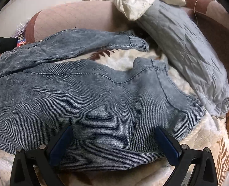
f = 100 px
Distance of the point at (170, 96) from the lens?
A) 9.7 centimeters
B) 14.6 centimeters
B) 14.6 centimeters
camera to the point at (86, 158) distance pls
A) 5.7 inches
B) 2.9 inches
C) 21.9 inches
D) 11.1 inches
B) 2.9 inches
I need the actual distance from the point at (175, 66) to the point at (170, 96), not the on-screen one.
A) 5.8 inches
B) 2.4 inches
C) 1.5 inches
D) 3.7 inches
A) 5.8 inches
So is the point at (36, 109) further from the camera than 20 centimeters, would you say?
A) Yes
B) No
B) No
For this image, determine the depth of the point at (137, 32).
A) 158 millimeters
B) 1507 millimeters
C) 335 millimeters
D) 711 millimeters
C) 335 millimeters
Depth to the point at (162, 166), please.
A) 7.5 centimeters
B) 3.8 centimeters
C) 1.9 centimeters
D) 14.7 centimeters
A) 7.5 centimeters
